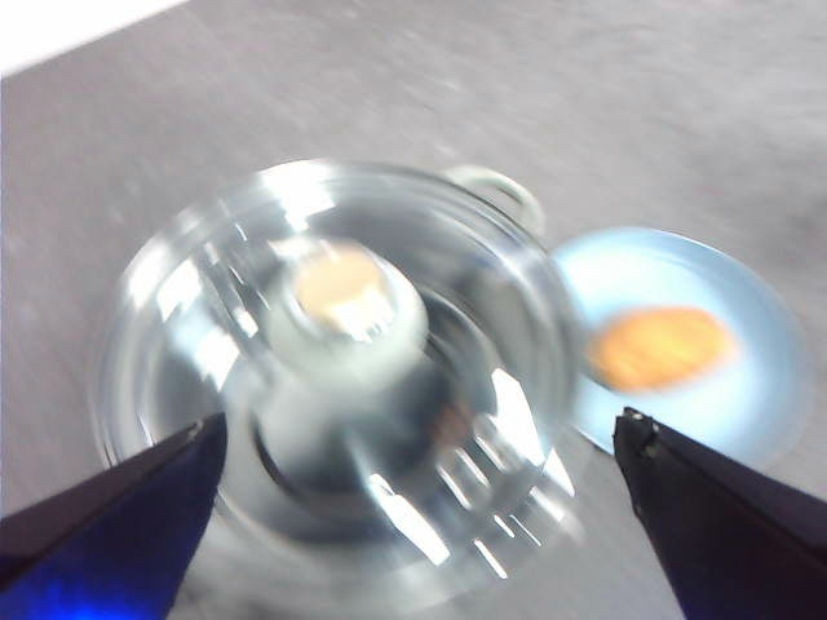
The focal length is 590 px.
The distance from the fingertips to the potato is 33 centimeters.
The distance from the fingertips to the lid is 24 centimeters.
